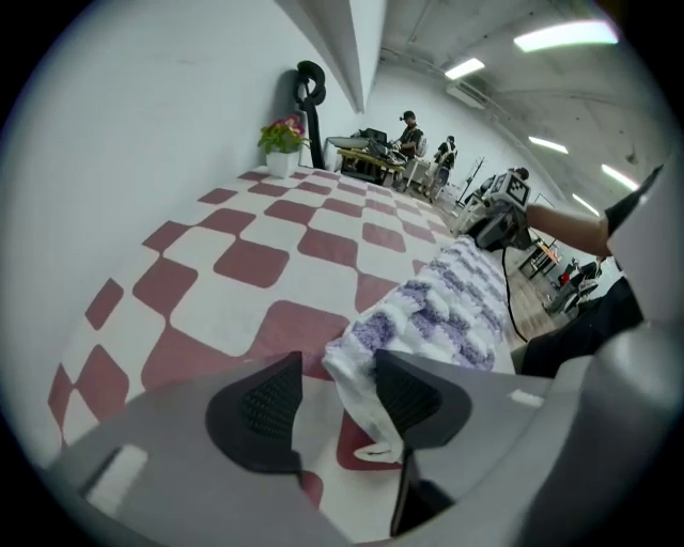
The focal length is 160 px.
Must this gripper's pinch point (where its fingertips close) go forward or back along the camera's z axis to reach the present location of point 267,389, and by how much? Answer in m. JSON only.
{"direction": "back", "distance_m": 0.051}

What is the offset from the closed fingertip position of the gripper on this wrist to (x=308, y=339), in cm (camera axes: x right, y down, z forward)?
(-3.8, 0.8, 3.0)

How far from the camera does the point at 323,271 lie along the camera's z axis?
19.7 centimetres

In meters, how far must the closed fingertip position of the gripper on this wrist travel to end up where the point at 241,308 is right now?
0.11

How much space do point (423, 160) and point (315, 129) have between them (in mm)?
4014

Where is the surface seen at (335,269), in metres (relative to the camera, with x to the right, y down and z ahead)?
(-0.008, -0.003, 0.204)

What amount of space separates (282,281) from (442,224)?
1.562 feet

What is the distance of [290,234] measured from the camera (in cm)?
23.1

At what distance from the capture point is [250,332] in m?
0.13

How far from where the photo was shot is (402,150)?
2.38 metres

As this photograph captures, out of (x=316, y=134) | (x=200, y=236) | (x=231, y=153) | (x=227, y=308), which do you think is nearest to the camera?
(x=227, y=308)

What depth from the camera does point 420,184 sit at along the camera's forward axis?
3.56 m

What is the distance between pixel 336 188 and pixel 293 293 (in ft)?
1.13

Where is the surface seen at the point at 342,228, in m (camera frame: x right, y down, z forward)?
(0.002, -0.078, 0.275)

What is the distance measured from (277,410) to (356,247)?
22.1cm

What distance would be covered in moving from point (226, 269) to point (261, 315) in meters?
0.08

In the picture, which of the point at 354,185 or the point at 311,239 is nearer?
the point at 311,239

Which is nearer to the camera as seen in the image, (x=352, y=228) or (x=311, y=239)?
(x=311, y=239)

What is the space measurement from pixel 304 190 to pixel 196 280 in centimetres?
29.9

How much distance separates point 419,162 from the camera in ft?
10.32

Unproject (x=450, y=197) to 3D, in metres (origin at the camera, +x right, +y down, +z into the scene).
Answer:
(3.060, -2.113, 3.757)

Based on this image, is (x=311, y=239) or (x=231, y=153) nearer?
(x=311, y=239)

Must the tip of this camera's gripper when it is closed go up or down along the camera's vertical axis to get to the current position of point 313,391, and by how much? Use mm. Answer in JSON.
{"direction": "down", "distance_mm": 43}

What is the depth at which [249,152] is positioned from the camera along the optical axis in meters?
0.41

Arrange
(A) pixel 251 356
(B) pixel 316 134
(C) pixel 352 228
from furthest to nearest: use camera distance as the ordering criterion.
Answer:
1. (B) pixel 316 134
2. (C) pixel 352 228
3. (A) pixel 251 356

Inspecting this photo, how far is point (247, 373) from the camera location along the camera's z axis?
6.0 cm

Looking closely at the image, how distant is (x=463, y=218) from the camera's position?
2.34m
